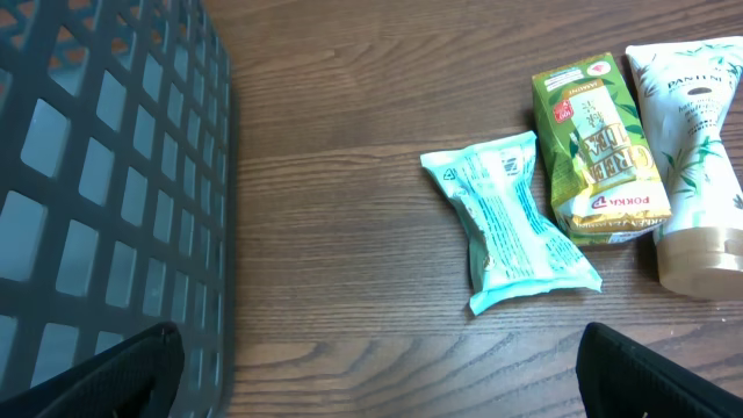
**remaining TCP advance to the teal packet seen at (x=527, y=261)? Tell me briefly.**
5 in or so.

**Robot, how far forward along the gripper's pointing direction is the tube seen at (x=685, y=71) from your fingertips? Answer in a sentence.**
That'd be 9 in.

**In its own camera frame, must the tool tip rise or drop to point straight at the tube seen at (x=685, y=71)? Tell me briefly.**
Up, in the image.

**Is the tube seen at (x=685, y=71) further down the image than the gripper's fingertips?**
No.

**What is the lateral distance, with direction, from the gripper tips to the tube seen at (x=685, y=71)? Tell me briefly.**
Probably 9 in to the right.

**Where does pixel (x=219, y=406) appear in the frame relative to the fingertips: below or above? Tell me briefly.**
In the frame, pixel (x=219, y=406) is below the fingertips.

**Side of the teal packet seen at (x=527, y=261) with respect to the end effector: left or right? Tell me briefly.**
Right, judging by the image.

